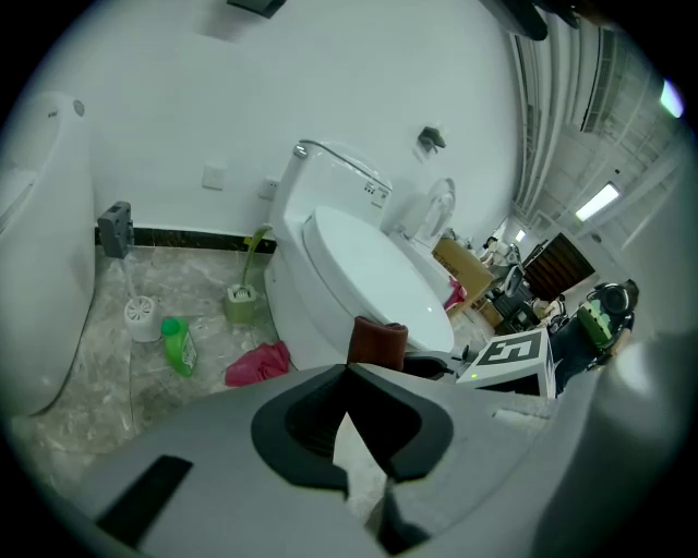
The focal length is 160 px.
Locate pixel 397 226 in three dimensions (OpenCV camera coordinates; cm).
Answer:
(34.9, -39.0, 116.5)

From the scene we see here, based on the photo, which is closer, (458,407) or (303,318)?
(458,407)

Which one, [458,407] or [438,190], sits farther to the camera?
[438,190]

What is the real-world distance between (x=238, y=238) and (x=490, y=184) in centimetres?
302.2

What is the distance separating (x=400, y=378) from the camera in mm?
84

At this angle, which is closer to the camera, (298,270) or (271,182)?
(298,270)

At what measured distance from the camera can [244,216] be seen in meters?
0.690

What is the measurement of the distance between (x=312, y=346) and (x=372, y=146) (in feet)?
3.281

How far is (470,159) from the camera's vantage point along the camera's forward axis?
47.52 inches

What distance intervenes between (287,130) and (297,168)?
327mm

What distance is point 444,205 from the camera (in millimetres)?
1106

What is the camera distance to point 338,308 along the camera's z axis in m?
0.273

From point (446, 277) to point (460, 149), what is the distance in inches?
46.32

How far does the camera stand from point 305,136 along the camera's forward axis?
58.0 centimetres

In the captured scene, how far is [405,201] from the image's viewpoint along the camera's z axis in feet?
3.927

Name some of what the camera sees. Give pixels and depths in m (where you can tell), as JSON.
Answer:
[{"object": "rag", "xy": [256, 363], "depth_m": 0.437}, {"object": "cloth", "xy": [377, 341]}, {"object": "bottle", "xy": [173, 343]}]

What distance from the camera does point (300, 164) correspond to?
41.5 centimetres

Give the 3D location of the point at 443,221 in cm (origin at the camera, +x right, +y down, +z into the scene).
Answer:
(76.7, -47.1, 121.9)
